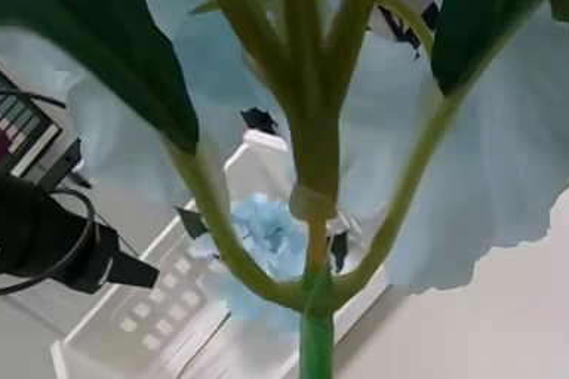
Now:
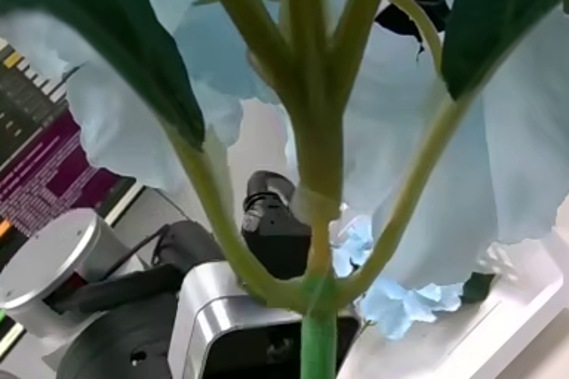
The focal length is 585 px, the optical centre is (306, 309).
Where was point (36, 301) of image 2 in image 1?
out of view
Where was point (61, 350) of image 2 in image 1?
out of view
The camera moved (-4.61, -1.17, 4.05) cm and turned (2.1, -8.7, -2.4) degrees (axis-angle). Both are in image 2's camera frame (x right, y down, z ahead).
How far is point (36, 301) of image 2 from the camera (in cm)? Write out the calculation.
Same point in image 1: out of view, so can't triangulate
Depth by eye ≈ 26.9 cm
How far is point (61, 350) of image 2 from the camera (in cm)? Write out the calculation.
Same point in image 1: out of view, so can't triangulate
Depth by eye ≈ 27.7 cm
